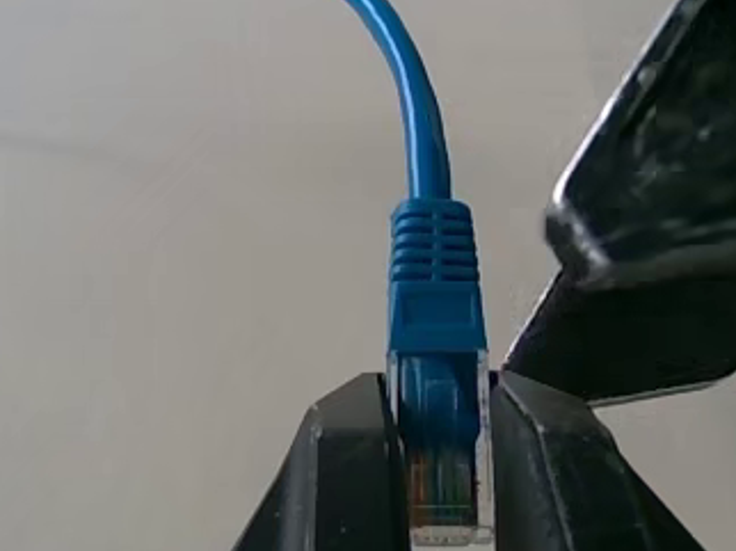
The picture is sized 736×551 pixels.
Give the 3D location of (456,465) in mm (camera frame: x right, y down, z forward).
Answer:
(9, 20, 93)

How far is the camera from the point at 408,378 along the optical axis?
96 mm

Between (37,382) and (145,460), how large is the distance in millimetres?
34

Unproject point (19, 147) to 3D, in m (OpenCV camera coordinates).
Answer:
(-0.099, -0.036, 0.260)

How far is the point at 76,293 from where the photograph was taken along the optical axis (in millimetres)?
217

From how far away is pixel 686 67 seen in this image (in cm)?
7.4

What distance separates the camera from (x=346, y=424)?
0.08 m

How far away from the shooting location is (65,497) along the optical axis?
0.573 feet

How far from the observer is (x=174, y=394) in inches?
7.70

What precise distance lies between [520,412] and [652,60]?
34 mm

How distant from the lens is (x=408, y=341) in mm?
98

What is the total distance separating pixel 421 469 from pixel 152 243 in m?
0.15

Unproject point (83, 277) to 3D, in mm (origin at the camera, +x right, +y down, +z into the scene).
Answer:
(-70, 1, 221)

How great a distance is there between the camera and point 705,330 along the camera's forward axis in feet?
0.32

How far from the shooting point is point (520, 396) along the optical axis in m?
0.09
